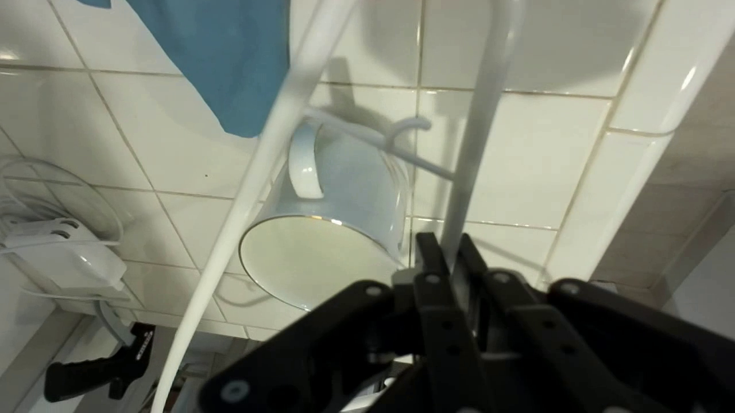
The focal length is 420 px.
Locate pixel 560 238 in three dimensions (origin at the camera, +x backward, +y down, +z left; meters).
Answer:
(-0.318, 0.022, -0.143)

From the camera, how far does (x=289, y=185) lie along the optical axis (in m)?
0.22

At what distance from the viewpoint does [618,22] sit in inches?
8.10

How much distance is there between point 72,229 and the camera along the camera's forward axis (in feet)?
1.27

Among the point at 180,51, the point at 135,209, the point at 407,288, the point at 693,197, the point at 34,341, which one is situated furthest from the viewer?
the point at 693,197

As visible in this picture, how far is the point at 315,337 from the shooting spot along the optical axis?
99mm

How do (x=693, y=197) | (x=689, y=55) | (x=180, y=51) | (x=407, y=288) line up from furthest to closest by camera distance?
(x=693, y=197) → (x=180, y=51) → (x=689, y=55) → (x=407, y=288)

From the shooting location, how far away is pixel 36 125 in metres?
0.33

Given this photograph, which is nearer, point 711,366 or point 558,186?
point 711,366

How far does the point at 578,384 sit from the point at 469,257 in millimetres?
71

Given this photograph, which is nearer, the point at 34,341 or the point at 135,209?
the point at 135,209

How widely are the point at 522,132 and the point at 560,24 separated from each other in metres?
0.07

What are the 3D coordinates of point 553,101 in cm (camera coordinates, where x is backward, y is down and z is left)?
(-24.1, -6.1, -10.4)

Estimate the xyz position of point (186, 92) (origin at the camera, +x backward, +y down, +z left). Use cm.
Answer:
(-28.1, -7.8, 12.3)

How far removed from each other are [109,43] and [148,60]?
0.96 inches

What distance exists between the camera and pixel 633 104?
0.765 feet

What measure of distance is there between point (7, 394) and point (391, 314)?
0.64 metres

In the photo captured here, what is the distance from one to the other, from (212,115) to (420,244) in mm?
199

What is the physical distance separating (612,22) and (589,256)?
0.18 meters

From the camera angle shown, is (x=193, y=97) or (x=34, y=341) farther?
(x=34, y=341)

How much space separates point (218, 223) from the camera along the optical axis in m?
0.38

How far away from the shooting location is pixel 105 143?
1.080ft

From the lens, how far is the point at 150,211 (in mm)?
383
